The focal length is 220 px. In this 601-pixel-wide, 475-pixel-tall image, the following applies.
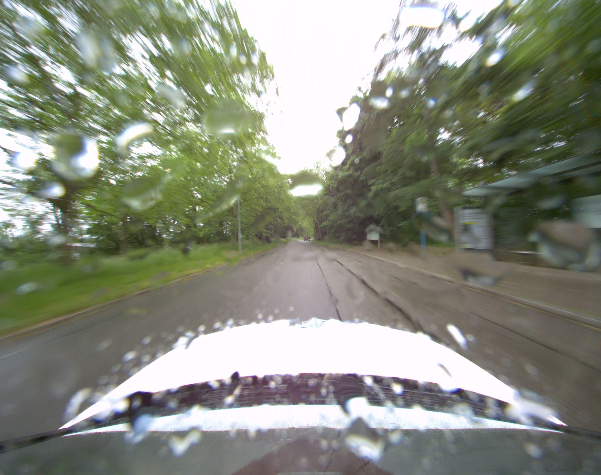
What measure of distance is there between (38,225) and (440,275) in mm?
33232

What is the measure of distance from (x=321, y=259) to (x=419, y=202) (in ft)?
23.2

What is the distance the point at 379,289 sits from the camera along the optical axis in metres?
6.44

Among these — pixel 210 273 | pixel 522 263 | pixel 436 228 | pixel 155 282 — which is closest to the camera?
pixel 155 282

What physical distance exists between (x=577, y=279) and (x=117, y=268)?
50.7ft

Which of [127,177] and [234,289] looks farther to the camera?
[127,177]

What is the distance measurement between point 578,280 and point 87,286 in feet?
43.4

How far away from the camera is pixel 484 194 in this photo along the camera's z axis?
31.0 feet

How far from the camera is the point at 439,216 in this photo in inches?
517

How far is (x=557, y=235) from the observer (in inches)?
332

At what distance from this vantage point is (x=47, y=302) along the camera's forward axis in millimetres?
5265

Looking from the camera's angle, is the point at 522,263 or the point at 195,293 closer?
the point at 195,293

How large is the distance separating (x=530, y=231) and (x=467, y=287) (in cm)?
458

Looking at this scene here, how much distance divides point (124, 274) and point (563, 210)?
15791 millimetres

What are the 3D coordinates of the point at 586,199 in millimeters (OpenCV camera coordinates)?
(8058, -1035, 6437)

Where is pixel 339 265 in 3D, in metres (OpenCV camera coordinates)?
(1.79, 1.52, 11.64)

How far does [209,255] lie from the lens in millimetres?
18015

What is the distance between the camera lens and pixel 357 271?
9.74 meters

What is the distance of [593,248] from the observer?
692 cm

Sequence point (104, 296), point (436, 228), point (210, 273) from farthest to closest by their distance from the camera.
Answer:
point (436, 228), point (210, 273), point (104, 296)

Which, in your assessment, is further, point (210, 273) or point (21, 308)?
point (210, 273)

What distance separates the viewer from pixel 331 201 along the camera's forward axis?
95.2ft

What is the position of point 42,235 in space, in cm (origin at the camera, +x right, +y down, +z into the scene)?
(-2630, -5, 2258)
